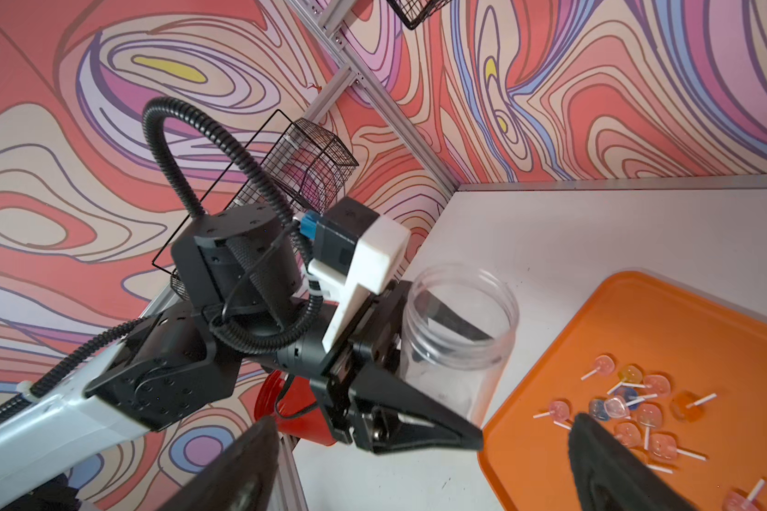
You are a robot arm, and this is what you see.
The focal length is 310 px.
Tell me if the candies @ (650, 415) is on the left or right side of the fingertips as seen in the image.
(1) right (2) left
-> 1
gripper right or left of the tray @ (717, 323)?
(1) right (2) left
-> 2
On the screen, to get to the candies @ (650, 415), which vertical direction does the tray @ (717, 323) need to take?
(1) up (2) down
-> 2
